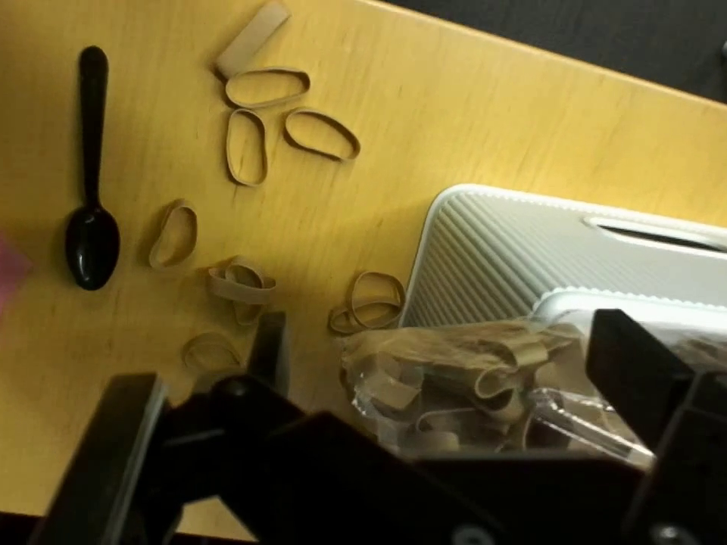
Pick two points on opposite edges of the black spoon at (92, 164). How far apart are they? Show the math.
True size: about 15.6 cm
Opposite edges: (92, 46), (92, 290)
Size in pixels = 290 - 46 = 244 px
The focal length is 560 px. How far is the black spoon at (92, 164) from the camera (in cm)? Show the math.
Distance from the camera = focal length * true size / size in pixels = 560 * 15.6 / 244 = 35.8 cm
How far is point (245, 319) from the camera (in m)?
0.418
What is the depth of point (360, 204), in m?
0.392
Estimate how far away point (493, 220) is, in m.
0.343
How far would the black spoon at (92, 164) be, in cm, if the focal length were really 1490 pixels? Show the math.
Distance from the camera = focal length * true size / size in pixels = 1490 * 15.6 / 244 = 95.3 cm
